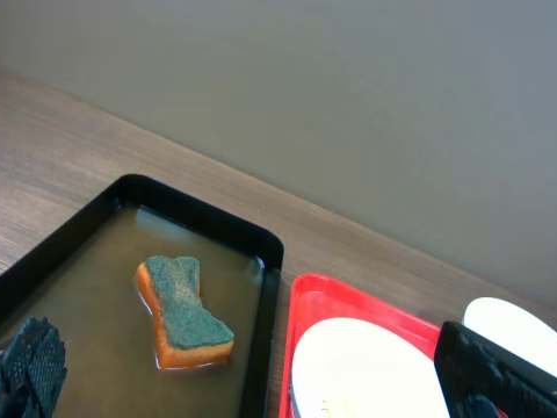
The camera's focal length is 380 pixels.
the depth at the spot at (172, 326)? Depth: 266 mm.
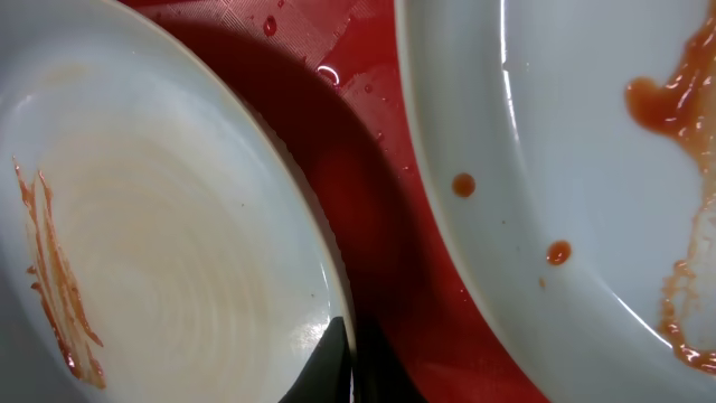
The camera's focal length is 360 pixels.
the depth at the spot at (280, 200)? Depth: 95 mm.
